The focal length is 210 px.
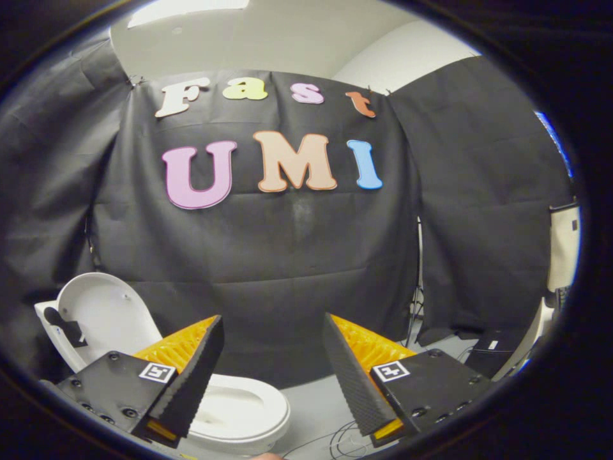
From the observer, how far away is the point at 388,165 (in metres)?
0.984

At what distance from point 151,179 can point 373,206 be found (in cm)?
95.5

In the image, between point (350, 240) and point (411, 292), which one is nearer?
point (350, 240)

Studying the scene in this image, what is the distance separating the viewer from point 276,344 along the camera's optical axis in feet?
2.319

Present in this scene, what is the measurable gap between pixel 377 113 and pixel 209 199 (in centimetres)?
113.3

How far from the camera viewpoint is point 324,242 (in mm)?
813

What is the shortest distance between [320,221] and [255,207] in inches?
10.19

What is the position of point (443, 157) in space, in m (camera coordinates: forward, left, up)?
(0.931, -0.792, 0.471)

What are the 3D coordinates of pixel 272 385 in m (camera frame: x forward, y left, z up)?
(0.675, 0.121, -0.796)

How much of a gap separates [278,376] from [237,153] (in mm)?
1104

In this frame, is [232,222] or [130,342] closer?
[130,342]

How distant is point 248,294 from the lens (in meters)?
0.702

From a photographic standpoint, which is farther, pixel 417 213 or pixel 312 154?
pixel 417 213

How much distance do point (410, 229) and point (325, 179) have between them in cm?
54.1

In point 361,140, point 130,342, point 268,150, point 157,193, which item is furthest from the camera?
point 361,140

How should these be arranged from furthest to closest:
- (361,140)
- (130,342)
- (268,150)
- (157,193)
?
(361,140)
(268,150)
(157,193)
(130,342)

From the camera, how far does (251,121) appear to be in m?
0.800

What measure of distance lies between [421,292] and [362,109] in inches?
50.71

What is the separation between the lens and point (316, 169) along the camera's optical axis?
0.847 m

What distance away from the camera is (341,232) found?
2.765 feet

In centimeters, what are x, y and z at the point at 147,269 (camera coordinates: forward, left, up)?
(60.4, 58.6, -16.5)

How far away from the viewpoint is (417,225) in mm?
1066

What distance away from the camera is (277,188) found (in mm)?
784
